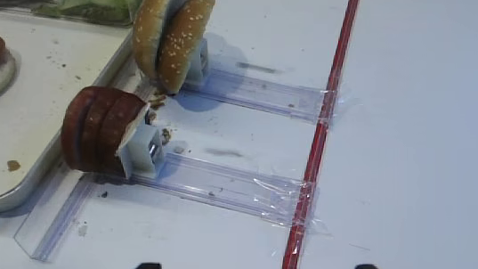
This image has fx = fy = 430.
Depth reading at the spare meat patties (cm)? roughly 29.7 cm
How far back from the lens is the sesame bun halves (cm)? roughly 33.1 cm
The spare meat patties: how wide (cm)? roughly 4.5 cm
